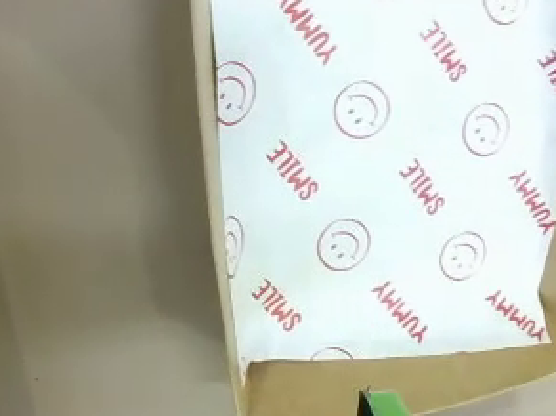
the surface at column 247, row 147 range from camera - 0.203 m
depth of the surface at column 199, row 264 - 0.213 m
nearest pick (the surface at column 495, row 332, the surface at column 48, row 298) - the surface at column 48, row 298
distance camera to the surface at column 144, row 155 - 0.199 m
estimated depth of the surface at column 375, row 371 - 0.229 m
the surface at column 421, row 157 distance from lens - 0.219 m
